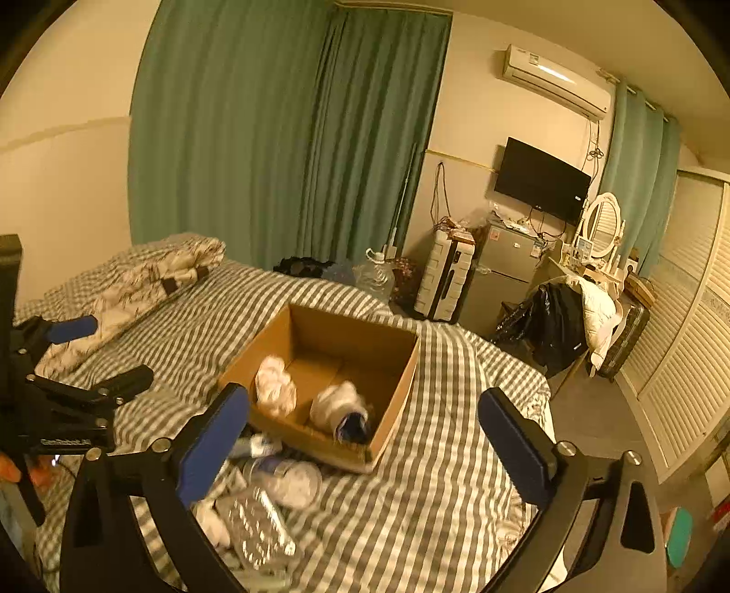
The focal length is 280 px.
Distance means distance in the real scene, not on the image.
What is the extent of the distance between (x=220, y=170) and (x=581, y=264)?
240.6cm

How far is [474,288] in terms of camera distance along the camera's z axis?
1.793 metres

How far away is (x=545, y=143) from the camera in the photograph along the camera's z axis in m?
1.514

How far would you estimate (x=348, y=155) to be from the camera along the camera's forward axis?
2042 mm

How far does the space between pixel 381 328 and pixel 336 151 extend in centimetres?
207.7

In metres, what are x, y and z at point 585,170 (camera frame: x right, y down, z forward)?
(1.701, -1.039, 1.479)

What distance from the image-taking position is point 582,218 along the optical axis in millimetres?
1579

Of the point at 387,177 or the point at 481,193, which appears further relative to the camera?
the point at 387,177

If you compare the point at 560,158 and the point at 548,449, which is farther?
the point at 560,158

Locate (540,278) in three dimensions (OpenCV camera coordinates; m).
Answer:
(1.285, -0.194, 1.765)

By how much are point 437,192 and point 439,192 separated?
0.015 metres

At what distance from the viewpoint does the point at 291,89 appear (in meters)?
1.463

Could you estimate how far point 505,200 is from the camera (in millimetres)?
1803

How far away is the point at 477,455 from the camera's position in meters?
0.327

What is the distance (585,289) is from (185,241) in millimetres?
1459

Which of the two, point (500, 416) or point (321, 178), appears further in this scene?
point (321, 178)

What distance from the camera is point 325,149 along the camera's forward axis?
202.9 cm

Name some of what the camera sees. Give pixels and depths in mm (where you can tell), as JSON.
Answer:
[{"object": "open cardboard box", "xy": [402, 379]}, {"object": "striped bed", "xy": [434, 502], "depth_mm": 259}, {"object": "folded patterned quilt", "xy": [151, 274], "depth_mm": 549}]
